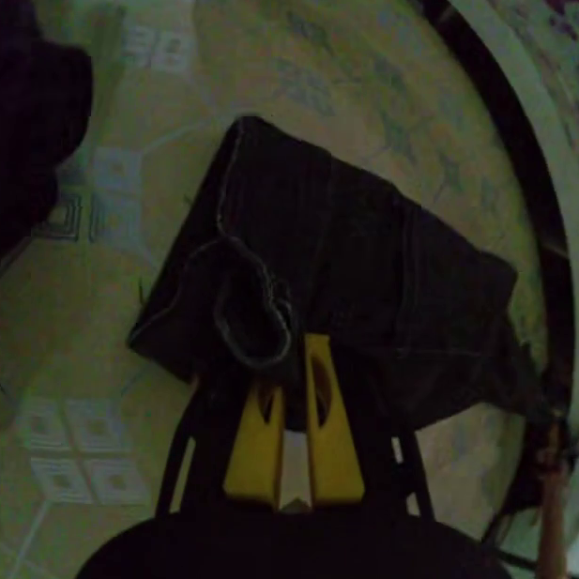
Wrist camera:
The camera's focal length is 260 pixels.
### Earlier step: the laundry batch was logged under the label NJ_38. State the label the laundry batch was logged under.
The laundry batch was logged under the label NJ_38.

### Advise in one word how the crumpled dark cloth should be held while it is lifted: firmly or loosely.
Firmly

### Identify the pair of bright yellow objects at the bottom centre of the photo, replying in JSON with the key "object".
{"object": "gripper fingers"}

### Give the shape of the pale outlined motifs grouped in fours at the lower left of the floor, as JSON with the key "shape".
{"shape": "diamond"}

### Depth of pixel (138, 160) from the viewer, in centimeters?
17.5

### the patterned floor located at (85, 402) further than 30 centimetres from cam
nope

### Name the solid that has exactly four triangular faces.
A tetrahedron

